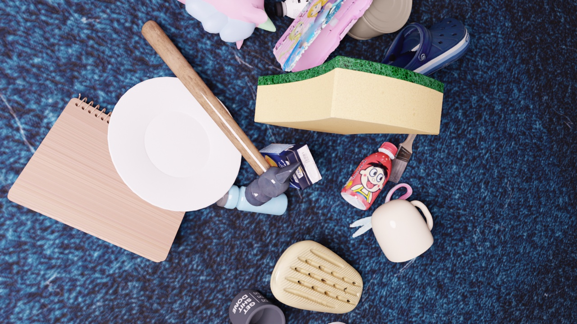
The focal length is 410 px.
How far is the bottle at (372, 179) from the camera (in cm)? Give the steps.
Edge pixels: (392, 143), (351, 205)
Real size ≈ 14.2 cm
Size in the image = sqrt((392 - 351)^2 + (205 - 143)^2) = 74 px
Depth = focal length * real size / size in the image = 410 * 14.2 / 74 = 78.7 cm
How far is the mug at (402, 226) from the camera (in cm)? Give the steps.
Edge pixels: (402, 199), (402, 262)
Real size ≈ 12.1 cm
Size in the image = 262 - 199 = 63 px
Depth = focal length * real size / size in the image = 410 * 12.1 / 63 = 78.7 cm
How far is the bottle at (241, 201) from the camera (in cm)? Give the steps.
Edge pixels: (222, 197), (287, 206)
Real size ≈ 11.0 cm
Size in the image = sqrt((287 - 222)^2 + (206 - 197)^2) = 66 px
Depth = focal length * real size / size in the image = 410 * 11.0 / 66 = 68.3 cm
